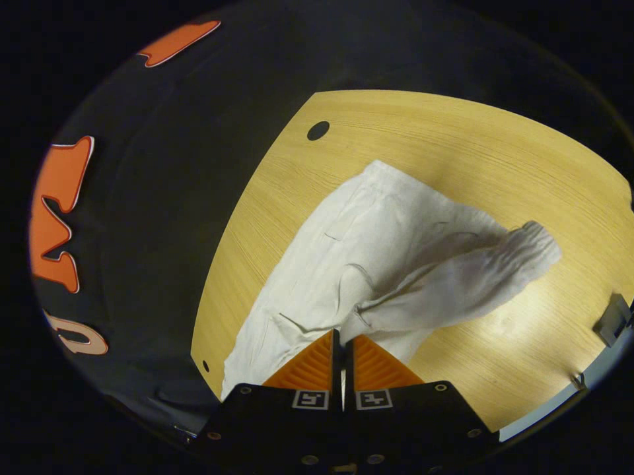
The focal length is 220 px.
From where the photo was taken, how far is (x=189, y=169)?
359mm

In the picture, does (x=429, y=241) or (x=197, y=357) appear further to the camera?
(x=197, y=357)

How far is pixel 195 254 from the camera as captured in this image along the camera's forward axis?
1.534ft

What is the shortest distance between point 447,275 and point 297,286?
0.212 m

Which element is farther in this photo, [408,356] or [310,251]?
[310,251]

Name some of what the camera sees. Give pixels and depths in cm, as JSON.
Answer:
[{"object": "trousers", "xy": [364, 251], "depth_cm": 24.6}]

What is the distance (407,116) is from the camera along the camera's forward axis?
10.52 inches

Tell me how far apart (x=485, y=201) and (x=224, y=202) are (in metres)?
0.500

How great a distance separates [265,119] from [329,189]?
0.964ft

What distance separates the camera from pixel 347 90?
39.7 cm

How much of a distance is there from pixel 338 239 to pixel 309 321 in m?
0.134

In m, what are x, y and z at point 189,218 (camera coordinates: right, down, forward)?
(-0.287, -0.049, 0.409)

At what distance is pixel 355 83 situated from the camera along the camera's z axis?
404 mm

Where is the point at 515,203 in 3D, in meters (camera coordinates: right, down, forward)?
(0.210, -0.044, 0.148)

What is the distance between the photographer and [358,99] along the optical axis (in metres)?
0.349

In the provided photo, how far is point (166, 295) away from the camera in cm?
44.4

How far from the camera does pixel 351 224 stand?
0.267 m

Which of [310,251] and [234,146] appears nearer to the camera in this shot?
[310,251]
